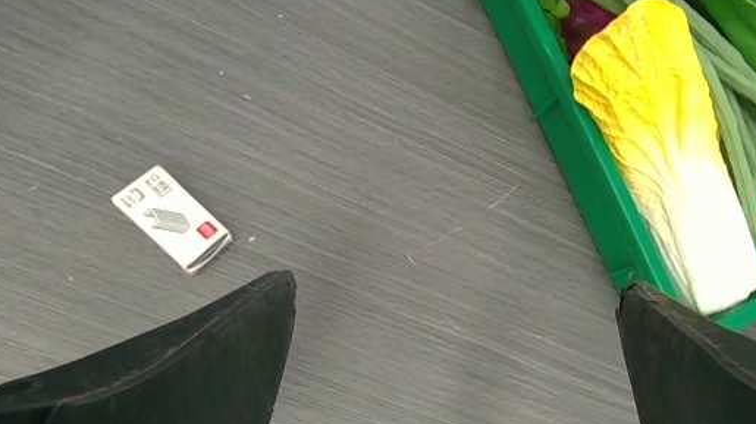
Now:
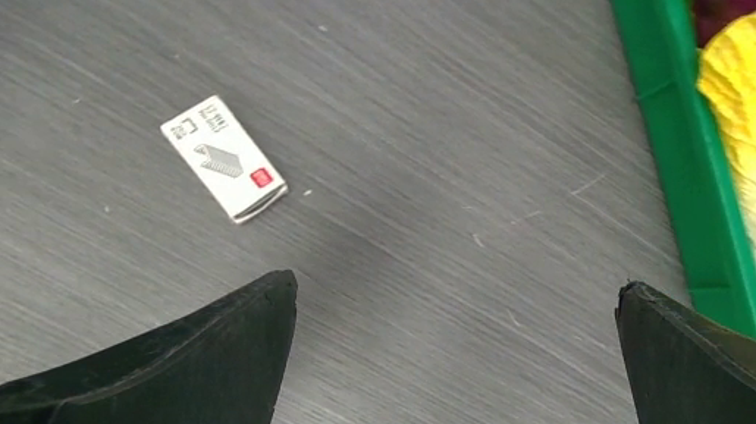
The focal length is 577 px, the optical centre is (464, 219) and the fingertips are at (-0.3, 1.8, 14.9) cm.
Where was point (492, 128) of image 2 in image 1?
[409, 161]
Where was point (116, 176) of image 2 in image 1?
[76, 248]
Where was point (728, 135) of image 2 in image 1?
[607, 134]
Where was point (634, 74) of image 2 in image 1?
[529, 97]
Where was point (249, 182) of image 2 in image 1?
[196, 235]
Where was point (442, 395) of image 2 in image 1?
[398, 401]
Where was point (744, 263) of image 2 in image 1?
[643, 241]
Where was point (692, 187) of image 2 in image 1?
[591, 184]
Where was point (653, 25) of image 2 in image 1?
[532, 53]
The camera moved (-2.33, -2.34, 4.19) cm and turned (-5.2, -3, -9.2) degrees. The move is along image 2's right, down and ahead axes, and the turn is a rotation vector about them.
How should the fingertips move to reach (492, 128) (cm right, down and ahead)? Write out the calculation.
Match in image 1: (409, 161)
Lens distortion: small
With the camera's turn undone = (409, 161) rotated by (5.2, 3, 9.2) degrees = (453, 102)
Parallax in x = 453 - 492 = -39 px
Pixels from centre = 453 - 464 = -11 px
Depth = (focal length * move right - pixels from centre * move ahead) / parallax = (577 * (-2.33) - (-11) * 4.19) / (-39) = (-1344.41 - (-46.09)) / (-39) = -1298.32 / (-39) = 33.3 cm
Right of the camera = (x - centre x) * depth / focal length = (492 - 464) * 33.3 / 577 = 1.6 cm
Down from the camera = (y - centre y) * depth / focal length = (128 - 219) * 33.3 / 577 = -5.3 cm
Offset = (right, down, depth) - fingertips = (1.6, -5.3, 33.3) - (-0.3, 1.8, 14.9) = (1.9, -7.1, 18.4) cm
If I closed now, would that point be between the fingertips? no
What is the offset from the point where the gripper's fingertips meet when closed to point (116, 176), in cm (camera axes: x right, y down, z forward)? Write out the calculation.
Match in image 1: (76, 248)
Lens distortion: small
With the camera's turn undone = (76, 248) rotated by (5.2, 3, 9.2) degrees = (121, 137)
Parallax in y = 137 - 176 = -39 px
Pixels from centre = 137 - 219 = -82 px
Depth = (focal length * move down - pixels from centre * move ahead) / parallax = (577 * (-2.34) - (-82) * 4.19) / (-39) = (-1350.18 - (-343.58)) / (-39) = -1006.6 / (-39) = 25.8 cm
Right of the camera ~ -15.7 cm
Down from the camera ~ -1.9 cm
Offset = (right, down, depth) - fingertips = (-15.7, -1.9, 25.8) - (-0.3, 1.8, 14.9) = (-15.4, -3.7, 10.9) cm
If I closed now, would that point be between the fingertips? no
